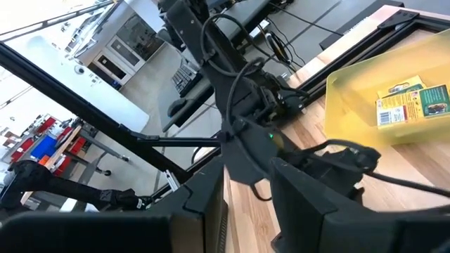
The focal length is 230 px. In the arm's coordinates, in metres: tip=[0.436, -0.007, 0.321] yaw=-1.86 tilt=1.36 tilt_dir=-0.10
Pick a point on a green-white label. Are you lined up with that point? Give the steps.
Green-white label: pixel (414, 102)
Spot straight below the gripper: below the image
Error right in the image ≈ 0.165 m
Error up in the image ≈ 0.260 m
Image right, in the arm's axes = (cos(yaw), sin(yaw)) = (cos(-1.86), sin(-1.86)) = (-0.285, -0.958)
Image up, in the arm's axes = (-sin(yaw), cos(yaw)) = (0.958, -0.285)
Move = error right * image right + error up * image up = 0.165 * (-0.285, -0.958) + 0.260 * (0.958, -0.285) = (0.202, -0.232) m
Goal = tip + move = (0.436, -0.007) + (0.202, -0.232) = (0.638, -0.239) m
Length of the move = sqrt(0.202^2 + (-0.232)^2) = 0.308 m
Lined up (within 0.02 m)? 0.308 >= 0.02, so no
